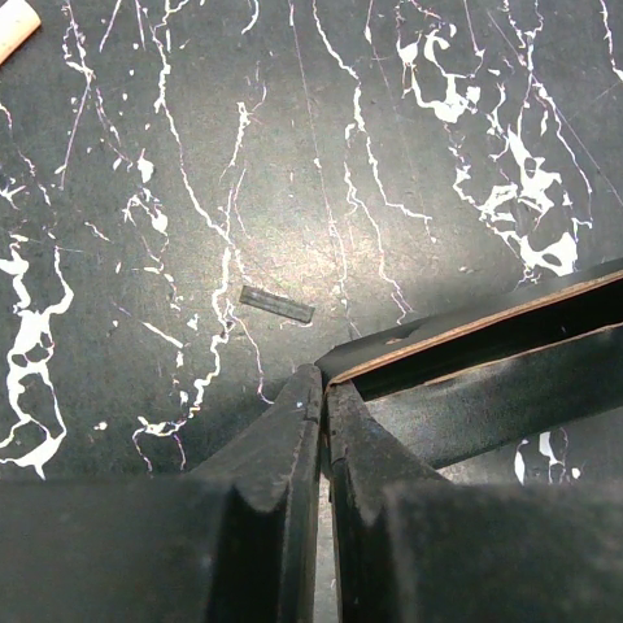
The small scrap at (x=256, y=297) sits 8.5 cm from the gripper's fingertips.
